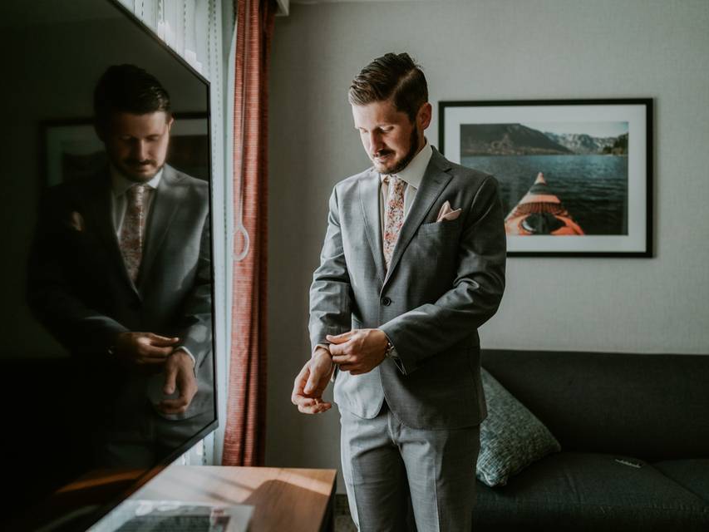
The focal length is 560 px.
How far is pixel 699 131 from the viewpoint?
2.72 m

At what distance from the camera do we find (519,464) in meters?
2.09

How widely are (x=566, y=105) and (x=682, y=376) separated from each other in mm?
1360

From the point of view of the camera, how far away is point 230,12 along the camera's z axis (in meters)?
2.39

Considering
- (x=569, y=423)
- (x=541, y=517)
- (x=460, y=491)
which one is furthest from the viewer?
(x=569, y=423)

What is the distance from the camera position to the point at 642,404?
2473 millimetres

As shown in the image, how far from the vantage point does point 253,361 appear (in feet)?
7.58

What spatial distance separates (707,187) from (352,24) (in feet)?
6.25

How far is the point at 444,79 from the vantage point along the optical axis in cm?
279

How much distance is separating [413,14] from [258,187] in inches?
48.4

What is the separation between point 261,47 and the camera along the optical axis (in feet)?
8.19

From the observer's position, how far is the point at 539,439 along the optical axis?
2245mm

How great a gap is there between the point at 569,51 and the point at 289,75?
1.38 m

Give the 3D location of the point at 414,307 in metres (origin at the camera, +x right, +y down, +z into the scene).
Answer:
(0.14, 0.10, 1.30)

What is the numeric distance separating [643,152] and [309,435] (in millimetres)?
2159

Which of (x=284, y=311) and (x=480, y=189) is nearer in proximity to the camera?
(x=480, y=189)

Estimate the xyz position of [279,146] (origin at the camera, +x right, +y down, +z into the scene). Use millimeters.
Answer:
(-384, -611, 2860)

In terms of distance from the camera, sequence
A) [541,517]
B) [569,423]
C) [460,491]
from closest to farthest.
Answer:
[460,491] → [541,517] → [569,423]

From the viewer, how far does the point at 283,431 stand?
2.87m

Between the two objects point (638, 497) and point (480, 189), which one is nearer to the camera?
point (480, 189)

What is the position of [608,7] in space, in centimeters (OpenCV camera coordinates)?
(123, -125, 272)

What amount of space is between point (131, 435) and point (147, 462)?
0.10m

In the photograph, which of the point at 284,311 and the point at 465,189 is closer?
the point at 465,189
